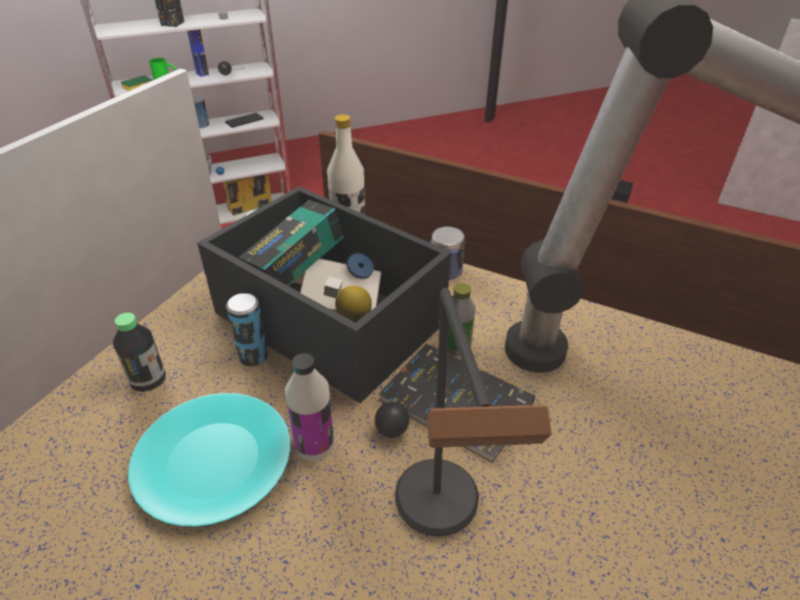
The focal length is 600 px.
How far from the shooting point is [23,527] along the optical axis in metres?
0.850

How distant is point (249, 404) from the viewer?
100.2cm

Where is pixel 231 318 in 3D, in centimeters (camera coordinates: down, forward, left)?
(3.1, 101.6, 28.5)

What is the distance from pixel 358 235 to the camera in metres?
1.191

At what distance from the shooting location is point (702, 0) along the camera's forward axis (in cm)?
409.6

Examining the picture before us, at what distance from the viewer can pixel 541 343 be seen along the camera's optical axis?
106.4 centimetres

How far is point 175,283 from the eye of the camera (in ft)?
5.171

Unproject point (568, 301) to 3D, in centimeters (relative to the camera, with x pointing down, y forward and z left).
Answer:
(0.2, 98.3, -27.5)

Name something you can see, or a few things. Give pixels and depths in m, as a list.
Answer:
- bottle [309,410]: 0.859 m
- gear [356,270]: 1.149 m

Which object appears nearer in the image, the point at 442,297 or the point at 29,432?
the point at 442,297

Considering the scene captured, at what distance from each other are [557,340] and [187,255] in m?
0.996

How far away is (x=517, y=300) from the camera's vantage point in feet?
4.058

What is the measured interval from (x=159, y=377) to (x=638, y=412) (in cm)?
82.3

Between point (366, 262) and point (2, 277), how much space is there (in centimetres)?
69.1

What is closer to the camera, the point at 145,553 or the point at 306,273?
the point at 145,553

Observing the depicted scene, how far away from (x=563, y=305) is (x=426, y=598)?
1.611ft

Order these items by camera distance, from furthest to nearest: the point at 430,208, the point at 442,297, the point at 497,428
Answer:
the point at 430,208 > the point at 442,297 > the point at 497,428

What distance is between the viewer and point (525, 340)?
1.079 metres
